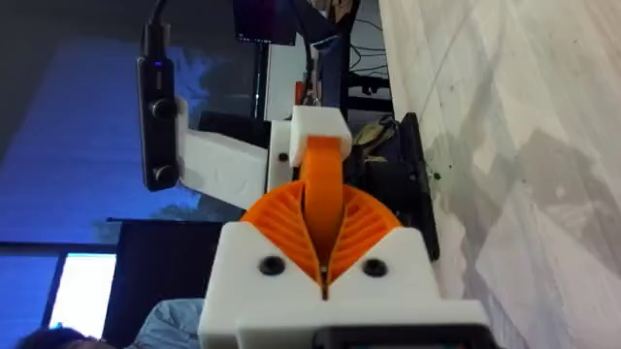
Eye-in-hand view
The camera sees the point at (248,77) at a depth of 2.56 m.
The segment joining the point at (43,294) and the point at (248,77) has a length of 1.77 m.
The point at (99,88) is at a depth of 2.29 m.
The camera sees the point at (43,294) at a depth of 1.86 m.
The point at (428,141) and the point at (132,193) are 2.10 m apart.
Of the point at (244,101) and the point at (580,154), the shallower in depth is the point at (580,154).
